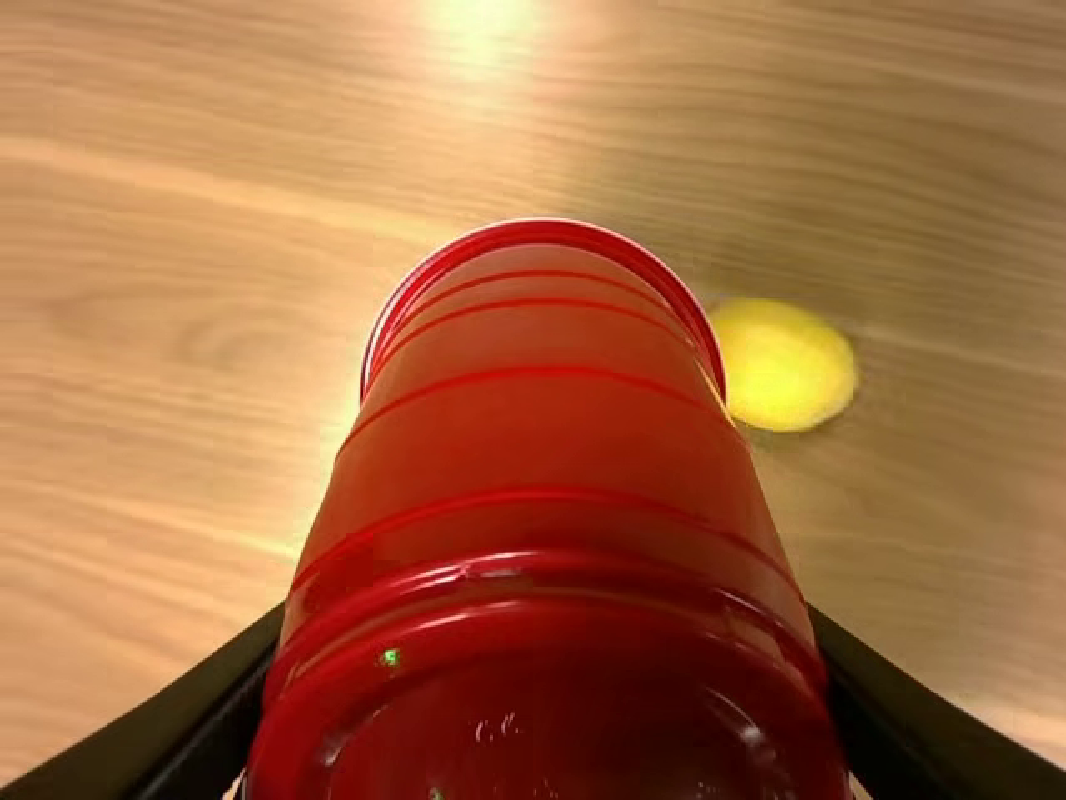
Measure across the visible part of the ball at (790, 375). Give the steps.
True size ≈ 5.4 cm
Edges: (775, 301), (802, 431)
Apparent size = sqrt((802 - 775)^2 + (431 - 301)^2) = 133 px
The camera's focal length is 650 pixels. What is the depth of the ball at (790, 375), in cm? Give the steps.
Depth = focal length * true size / apparent size = 650 * 5.4 / 133 = 26.4 cm
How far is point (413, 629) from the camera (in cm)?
6.2
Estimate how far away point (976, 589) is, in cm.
29.8
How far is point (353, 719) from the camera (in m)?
0.067
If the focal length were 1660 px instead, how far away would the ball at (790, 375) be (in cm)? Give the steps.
Depth = focal length * true size / apparent size = 1660 * 5.4 / 133 = 67.4 cm
